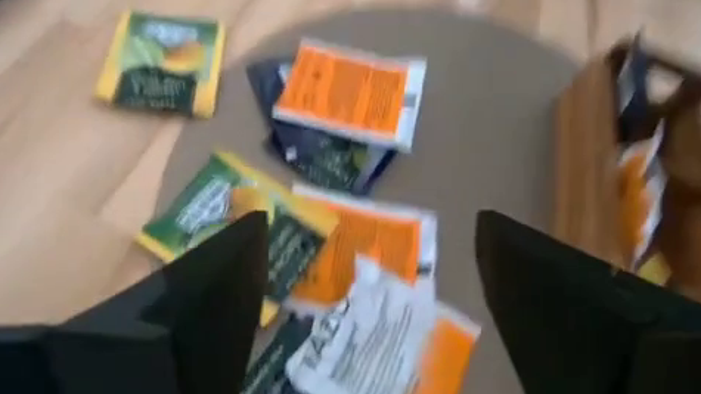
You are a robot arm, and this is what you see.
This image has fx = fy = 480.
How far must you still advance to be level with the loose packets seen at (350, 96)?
Roughly 18.5cm ahead of the tips.
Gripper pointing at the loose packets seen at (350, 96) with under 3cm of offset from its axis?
Yes
